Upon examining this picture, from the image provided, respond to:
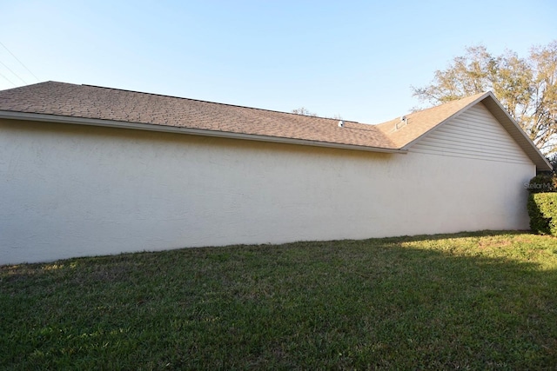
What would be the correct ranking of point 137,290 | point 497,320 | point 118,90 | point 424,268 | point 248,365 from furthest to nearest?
point 118,90 → point 424,268 → point 137,290 → point 497,320 → point 248,365

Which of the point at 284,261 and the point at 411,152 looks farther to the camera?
the point at 411,152

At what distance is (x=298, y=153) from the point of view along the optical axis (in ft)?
25.4

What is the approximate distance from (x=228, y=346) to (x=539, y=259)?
23.1 feet

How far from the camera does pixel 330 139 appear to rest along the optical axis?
26.7ft

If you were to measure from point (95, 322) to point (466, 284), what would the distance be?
202 inches

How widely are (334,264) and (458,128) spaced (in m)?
7.57

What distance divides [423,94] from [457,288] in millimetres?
23631

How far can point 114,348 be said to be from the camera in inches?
104

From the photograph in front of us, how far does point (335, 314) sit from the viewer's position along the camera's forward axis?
3.42 metres

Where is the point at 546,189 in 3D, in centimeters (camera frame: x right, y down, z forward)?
(990, 16, 1072)

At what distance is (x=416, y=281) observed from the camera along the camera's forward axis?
4582mm

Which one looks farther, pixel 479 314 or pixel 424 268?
pixel 424 268

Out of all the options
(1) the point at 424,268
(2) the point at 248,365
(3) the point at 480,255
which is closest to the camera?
(2) the point at 248,365

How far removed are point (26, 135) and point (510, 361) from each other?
795cm

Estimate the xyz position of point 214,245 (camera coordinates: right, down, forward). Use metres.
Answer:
(-1.50, 1.41, 6.82)

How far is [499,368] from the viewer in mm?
2510

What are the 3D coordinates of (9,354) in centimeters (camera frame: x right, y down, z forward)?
(-235, 148, 253)

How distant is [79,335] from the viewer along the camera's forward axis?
9.37 ft

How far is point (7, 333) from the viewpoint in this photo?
289 cm

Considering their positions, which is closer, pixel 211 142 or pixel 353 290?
pixel 353 290

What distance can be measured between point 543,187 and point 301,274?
11255 millimetres

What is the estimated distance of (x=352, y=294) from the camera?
403 cm
